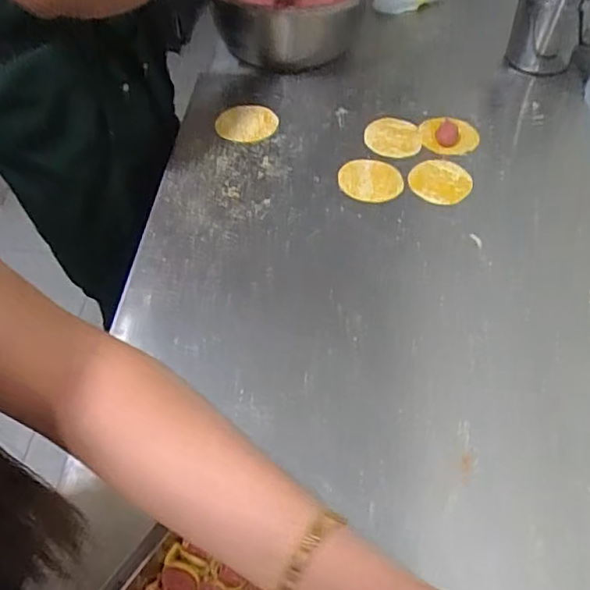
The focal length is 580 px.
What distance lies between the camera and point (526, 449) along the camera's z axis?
0.55 metres

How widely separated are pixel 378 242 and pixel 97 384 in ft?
1.51

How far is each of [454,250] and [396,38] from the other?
0.58m

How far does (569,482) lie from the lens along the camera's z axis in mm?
526

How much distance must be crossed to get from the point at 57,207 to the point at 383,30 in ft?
2.22

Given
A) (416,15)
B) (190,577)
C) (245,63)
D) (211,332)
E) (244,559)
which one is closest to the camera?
(244,559)

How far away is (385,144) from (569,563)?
56.5 centimetres

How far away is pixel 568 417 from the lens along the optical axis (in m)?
0.56

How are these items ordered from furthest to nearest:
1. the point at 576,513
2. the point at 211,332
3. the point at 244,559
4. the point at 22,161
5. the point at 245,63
1. the point at 245,63
2. the point at 22,161
3. the point at 211,332
4. the point at 576,513
5. the point at 244,559

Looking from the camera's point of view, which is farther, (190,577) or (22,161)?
(22,161)

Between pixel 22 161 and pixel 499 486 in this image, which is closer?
pixel 499 486

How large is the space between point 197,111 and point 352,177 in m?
0.29

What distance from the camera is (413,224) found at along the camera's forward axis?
722 millimetres

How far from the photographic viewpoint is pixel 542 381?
22.96 inches

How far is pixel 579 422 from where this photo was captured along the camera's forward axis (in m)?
0.56

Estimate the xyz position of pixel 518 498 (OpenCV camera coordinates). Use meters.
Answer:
(0.203, 0.184, 0.526)

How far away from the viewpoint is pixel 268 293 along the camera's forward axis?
0.66m

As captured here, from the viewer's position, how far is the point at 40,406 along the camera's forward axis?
1.033 ft

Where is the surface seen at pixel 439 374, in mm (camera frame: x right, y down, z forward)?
(147, 81, 589)

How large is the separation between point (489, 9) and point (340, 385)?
740 mm

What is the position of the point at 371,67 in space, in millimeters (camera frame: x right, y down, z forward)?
(150, -450, 1147)

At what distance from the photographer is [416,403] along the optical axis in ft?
1.86

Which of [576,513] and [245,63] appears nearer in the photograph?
[576,513]
